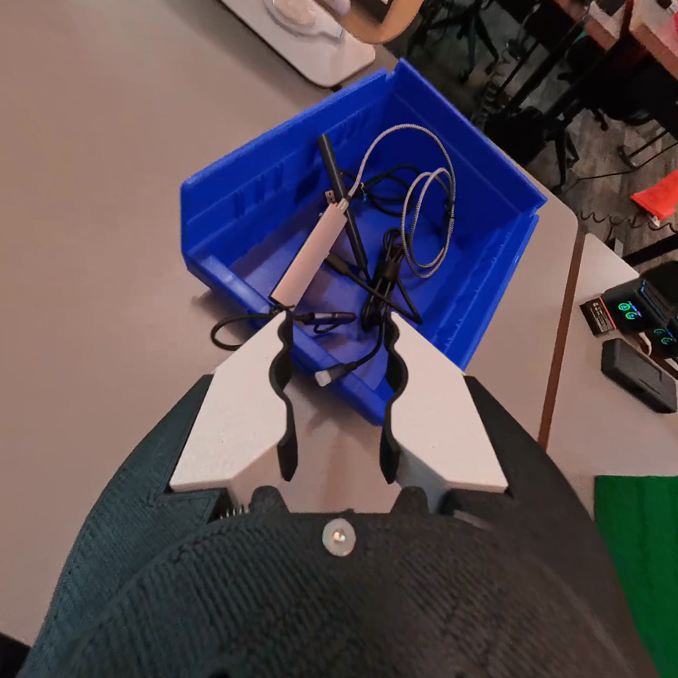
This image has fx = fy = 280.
- What is the depth value of pixel (158, 309) (cm)? Round it.
- About 24 centimeters.
- Estimate how far from the lens pixel (673, 655) is. Use cm. Round it.
- Pixel (673, 655) sits about 24 centimeters away.
- How far would I have to move to get from pixel (553, 70) to pixel (673, 655) in a straight line (cm)? Round it.
- ~382 centimeters
